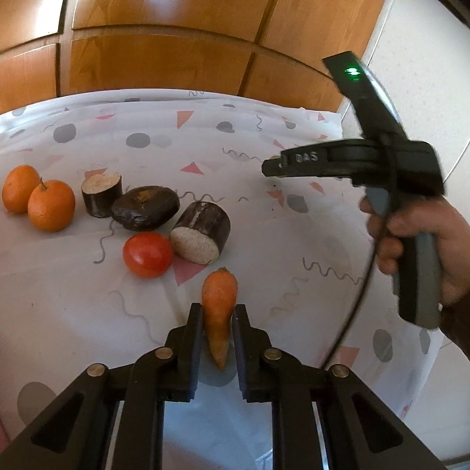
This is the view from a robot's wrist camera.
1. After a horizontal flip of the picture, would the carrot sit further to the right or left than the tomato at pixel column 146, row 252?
left
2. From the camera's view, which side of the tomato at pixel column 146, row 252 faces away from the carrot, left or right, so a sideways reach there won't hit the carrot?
left
